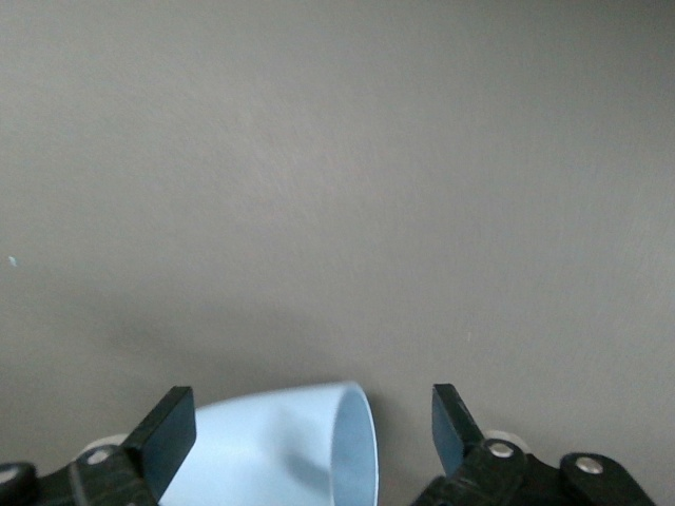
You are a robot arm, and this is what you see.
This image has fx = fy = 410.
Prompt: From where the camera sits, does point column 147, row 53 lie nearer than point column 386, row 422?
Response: No.

